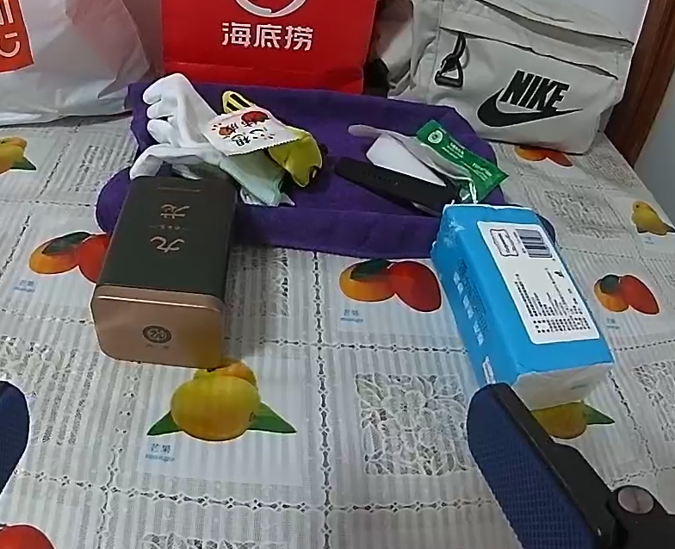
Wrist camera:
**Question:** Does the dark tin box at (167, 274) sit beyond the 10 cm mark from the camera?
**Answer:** yes

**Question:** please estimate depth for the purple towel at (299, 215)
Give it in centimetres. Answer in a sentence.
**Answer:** It's 40.3 cm away.

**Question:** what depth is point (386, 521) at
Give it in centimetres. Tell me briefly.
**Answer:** Estimated at 28.4 cm.

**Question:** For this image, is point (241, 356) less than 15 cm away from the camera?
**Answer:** no

